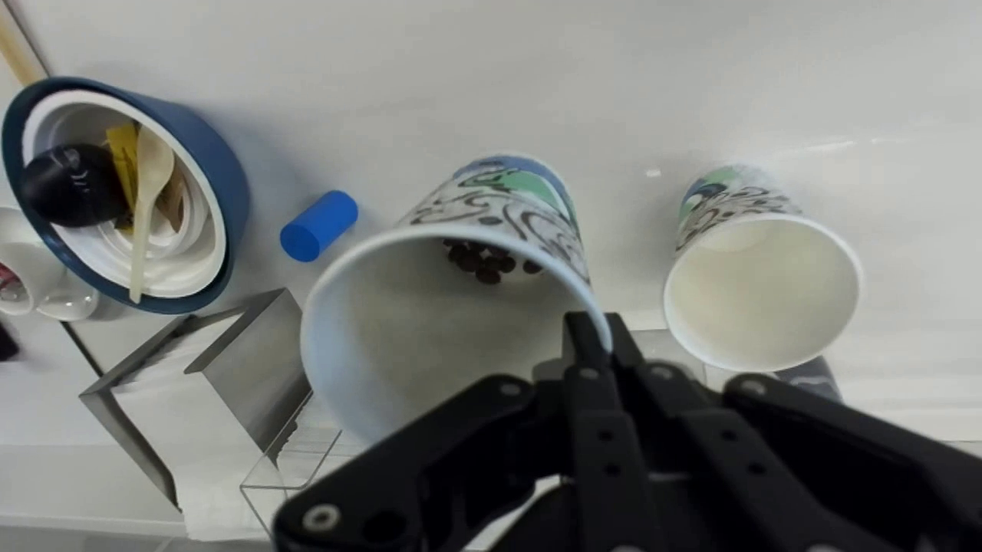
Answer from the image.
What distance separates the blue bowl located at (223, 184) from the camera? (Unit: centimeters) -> 39.0 centimeters
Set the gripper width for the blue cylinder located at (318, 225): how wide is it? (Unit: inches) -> 1.1 inches
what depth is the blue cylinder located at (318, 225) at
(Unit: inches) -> 14.9 inches
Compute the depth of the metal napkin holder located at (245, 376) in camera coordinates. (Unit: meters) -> 0.435 meters
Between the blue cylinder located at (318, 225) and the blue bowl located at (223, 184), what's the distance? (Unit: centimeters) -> 7.6 centimeters
